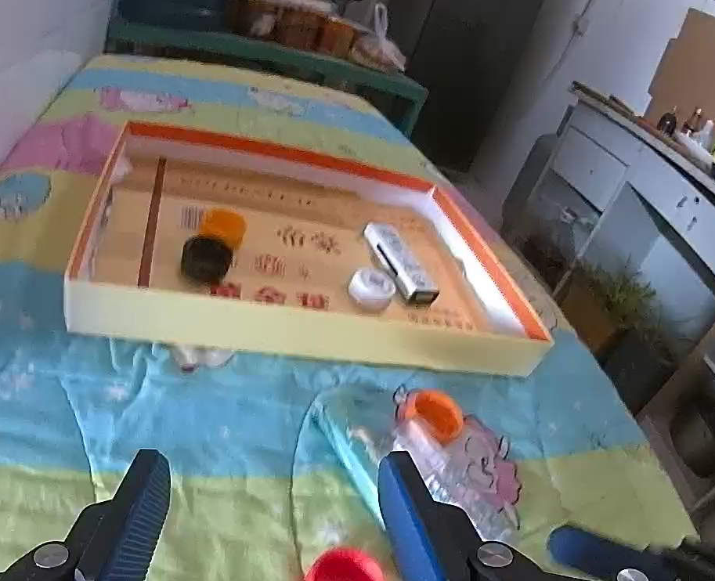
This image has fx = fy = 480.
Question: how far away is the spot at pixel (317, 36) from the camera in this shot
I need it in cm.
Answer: 112.8

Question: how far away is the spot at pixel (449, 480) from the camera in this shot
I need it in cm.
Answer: 20.7

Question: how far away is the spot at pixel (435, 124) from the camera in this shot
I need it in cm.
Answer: 230.5

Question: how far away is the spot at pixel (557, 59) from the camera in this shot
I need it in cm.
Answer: 213.1

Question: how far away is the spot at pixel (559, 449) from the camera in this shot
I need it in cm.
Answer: 28.5

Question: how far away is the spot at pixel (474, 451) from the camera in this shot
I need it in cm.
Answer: 25.2

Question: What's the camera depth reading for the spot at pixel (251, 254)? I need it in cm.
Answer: 31.1

